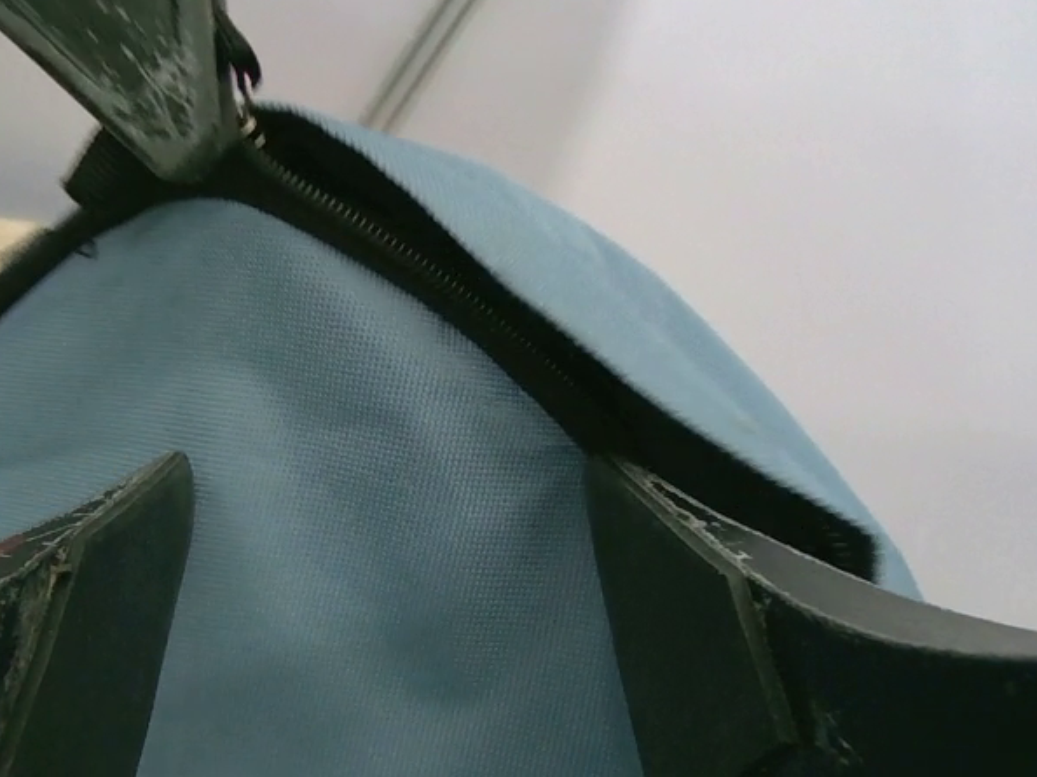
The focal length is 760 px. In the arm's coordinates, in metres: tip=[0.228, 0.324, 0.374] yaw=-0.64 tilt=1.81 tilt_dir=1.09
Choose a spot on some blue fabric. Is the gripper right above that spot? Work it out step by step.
Blue fabric: at (391, 639)
Going straight down, the gripper lands at: (390, 470)
Offset right in the image ~ 0.017 m
Offset up in the image ~ -0.019 m
Image right, in the arm's axes = (cos(yaw), sin(yaw)) = (cos(-0.64), sin(-0.64)) = (0.802, -0.597)
Image up, in the arm's axes = (-sin(yaw), cos(yaw)) = (0.597, 0.802)
Move = offset right * image right + offset up * image up = 0.017 * (0.802, -0.597) + (-0.019) * (0.597, 0.802) = (0.002, -0.025) m
Goal = tip + move = (0.228, 0.324) + (0.002, -0.025) = (0.230, 0.299) m
Length of the move = sqrt(0.002**2 + (-0.025)**2) = 0.025 m
Lined up (within 0.02 m)? 0.025 >= 0.02, so no
